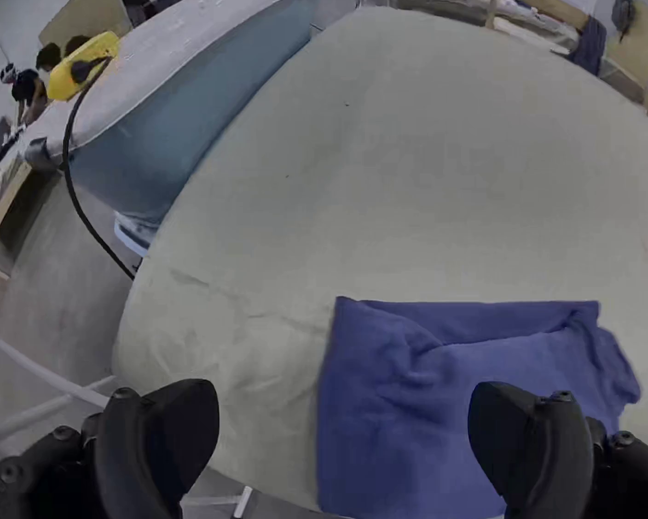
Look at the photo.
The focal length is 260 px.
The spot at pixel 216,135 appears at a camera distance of 315 millimeters.
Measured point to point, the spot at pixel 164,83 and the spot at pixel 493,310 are 360 millimeters apart.
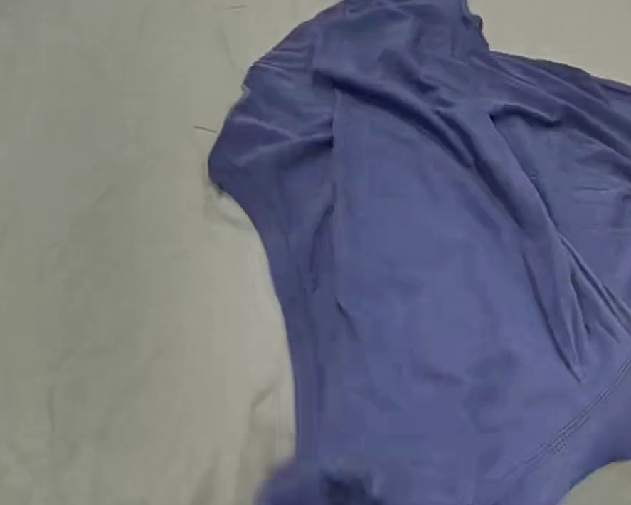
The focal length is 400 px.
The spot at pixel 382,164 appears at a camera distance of 238 millimeters.
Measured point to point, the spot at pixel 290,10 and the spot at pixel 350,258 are 280 millimeters apart.
